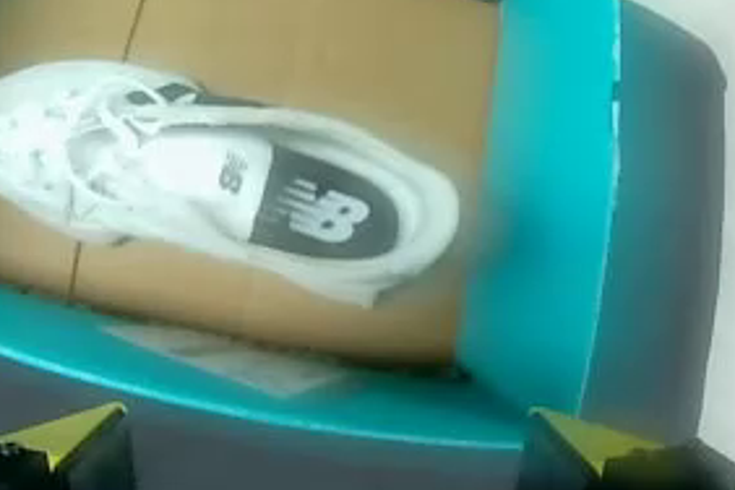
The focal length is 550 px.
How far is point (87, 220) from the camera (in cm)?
26.5
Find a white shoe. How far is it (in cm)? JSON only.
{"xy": [110, 152], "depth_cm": 25.6}
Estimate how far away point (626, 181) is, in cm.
39.3
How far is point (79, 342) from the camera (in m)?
0.225
